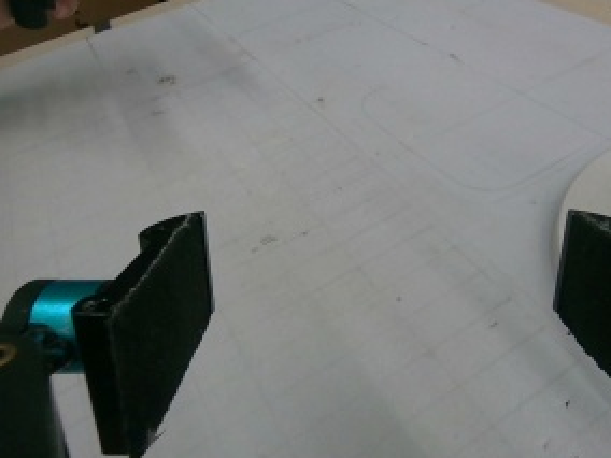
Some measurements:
<question>Which one's nearer, pixel [336, 33] or pixel [153, 142]?
[A] pixel [336, 33]
[B] pixel [153, 142]</question>
<answer>[B] pixel [153, 142]</answer>
<question>In the actual world, pixel [504, 360] is how far from pixel [173, 424]?
[A] 8.4 centimetres
[B] 14.3 centimetres</question>
<answer>[B] 14.3 centimetres</answer>
<question>For this image, is the camera closer to pixel [480, 123] or not, when compared with pixel [517, 381]?
[A] Yes
[B] No</question>
<answer>[B] No</answer>
<question>How far back from the lens is pixel [242, 431]?
[A] 9.9 centimetres
[B] 76.4 centimetres
[C] 38.6 centimetres
[D] 19.5 centimetres</question>
<answer>[D] 19.5 centimetres</answer>
<question>depth from camera for pixel [173, 424]
[A] 5.1 centimetres
[B] 20.3 centimetres
[C] 10.2 centimetres</question>
<answer>[B] 20.3 centimetres</answer>
<question>Depth of pixel [504, 360] from the viewer?
[A] 19.4 centimetres
[B] 52.5 centimetres
[C] 31.9 centimetres</question>
<answer>[A] 19.4 centimetres</answer>
<question>Please compute the straight-line distance between pixel [242, 431] and pixel [517, 381].
[A] 22.8 centimetres
[B] 11.5 centimetres
[C] 45.3 centimetres
[D] 89.8 centimetres</question>
<answer>[B] 11.5 centimetres</answer>
